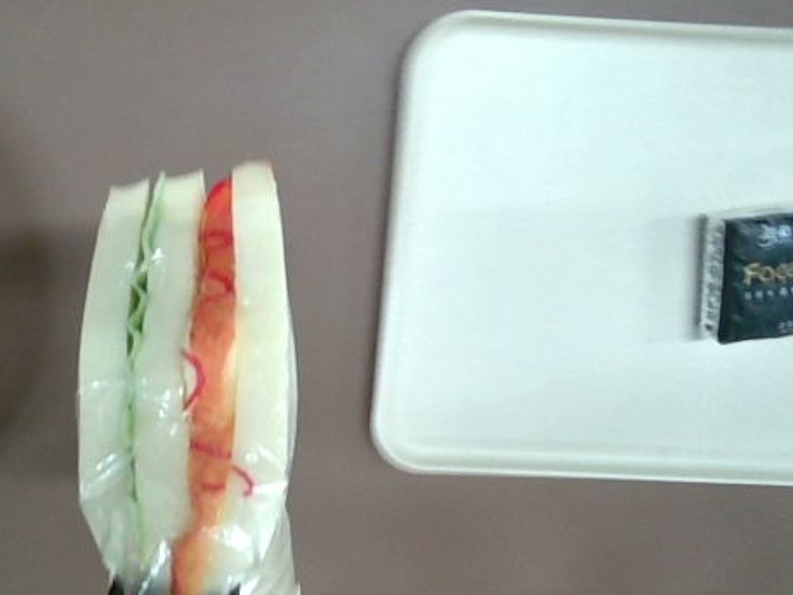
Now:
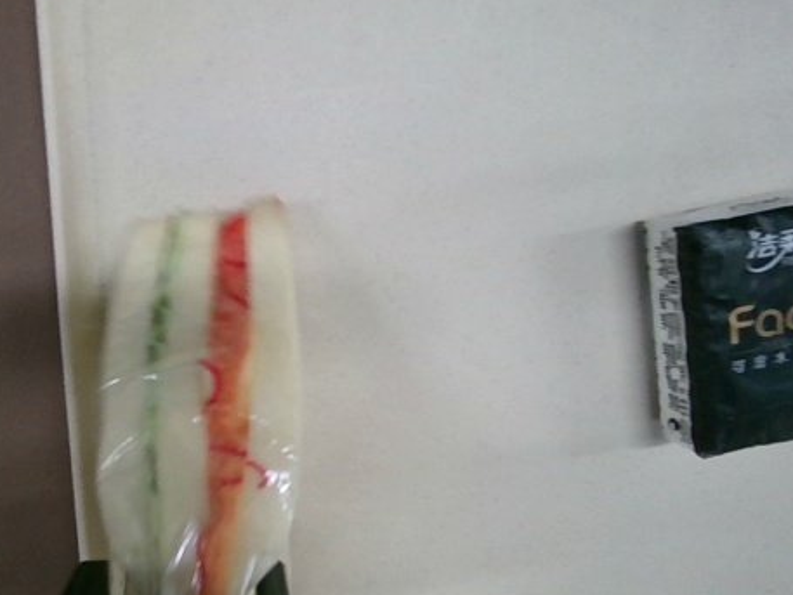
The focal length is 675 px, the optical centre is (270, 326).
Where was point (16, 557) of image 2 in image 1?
[331, 376]
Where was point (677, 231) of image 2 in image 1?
[724, 221]
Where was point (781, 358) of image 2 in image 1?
[770, 293]
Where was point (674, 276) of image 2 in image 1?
[720, 245]
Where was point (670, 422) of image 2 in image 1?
[705, 326]
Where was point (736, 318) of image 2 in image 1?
[749, 269]
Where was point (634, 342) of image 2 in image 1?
[690, 281]
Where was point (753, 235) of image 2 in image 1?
[764, 226]
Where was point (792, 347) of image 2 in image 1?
[776, 287]
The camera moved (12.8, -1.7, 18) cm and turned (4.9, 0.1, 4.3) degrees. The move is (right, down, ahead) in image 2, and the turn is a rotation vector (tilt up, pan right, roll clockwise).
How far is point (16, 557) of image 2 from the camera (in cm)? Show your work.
Match in image 1: (331, 376)
Lens distortion: small
Without the rotation = (331, 376) rotated by (-4.9, -0.1, -4.3) degrees = (336, 430)
Disparity in x = 336 - 16 = 320 px
Pixels from centre = 336 - 270 = 66 px
Depth = (focal length · move right - pixels from centre · move ahead) / disparity = (675 · 12.8 - 66 · 18) / 320 = (8640 - 1188) / 320 = 7452 / 320 = 23.3 cm
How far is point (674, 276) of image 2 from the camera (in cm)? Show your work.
Match in image 1: (720, 245)
Lens distortion: small
Without the rotation = (720, 245) rotated by (-4.9, -0.1, -4.3) degrees = (709, 270)
Disparity in x = 709 - 674 = 35 px
Pixels from centre = 709 - 270 = 439 px
Depth = (focal length · move right - pixels from centre · move ahead) / disparity = (675 · 12.8 - 439 · 18) / 35 = (8640 - 7902) / 35 = 738 / 35 = 21.1 cm
